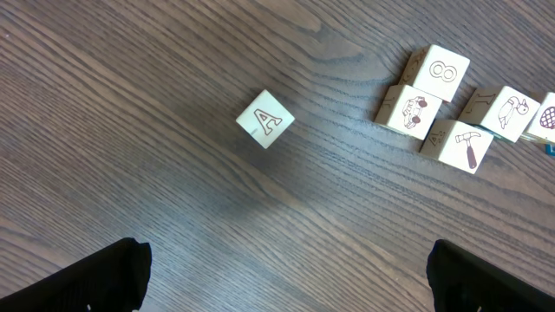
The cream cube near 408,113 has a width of 1.4 inches.
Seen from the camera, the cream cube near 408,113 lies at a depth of 7.6 inches.
